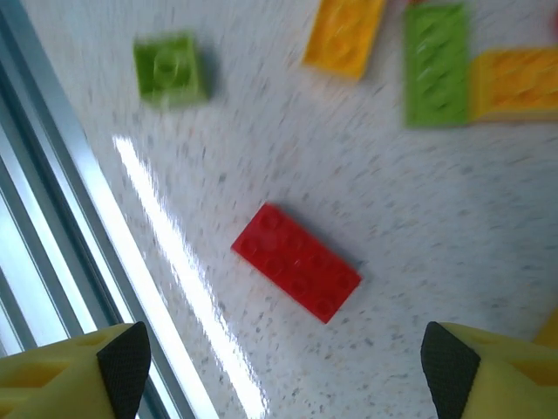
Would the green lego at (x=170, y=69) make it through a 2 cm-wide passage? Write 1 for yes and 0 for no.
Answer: 0
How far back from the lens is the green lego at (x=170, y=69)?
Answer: About 0.178 m from the camera.
